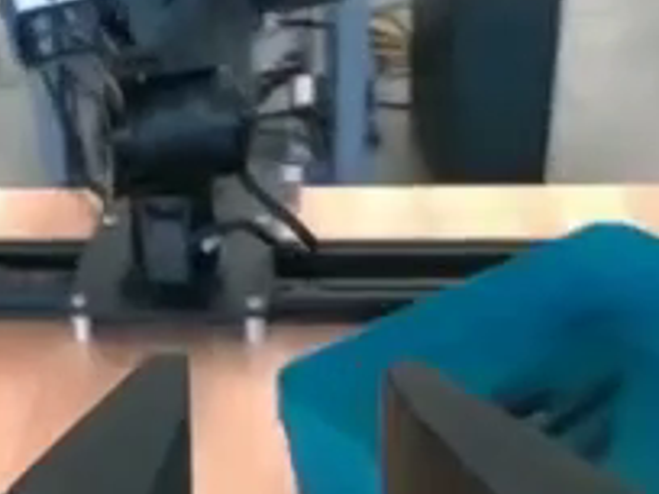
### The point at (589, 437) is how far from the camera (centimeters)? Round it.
The point at (589, 437) sits about 55 centimeters away.

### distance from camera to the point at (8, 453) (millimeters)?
533 millimeters.

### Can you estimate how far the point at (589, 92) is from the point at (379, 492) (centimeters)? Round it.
Approximately 292 centimeters.

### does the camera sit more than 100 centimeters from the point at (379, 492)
No

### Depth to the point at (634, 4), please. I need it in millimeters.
Roughly 3945 millimeters from the viewpoint.

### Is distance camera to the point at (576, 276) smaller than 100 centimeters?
Yes

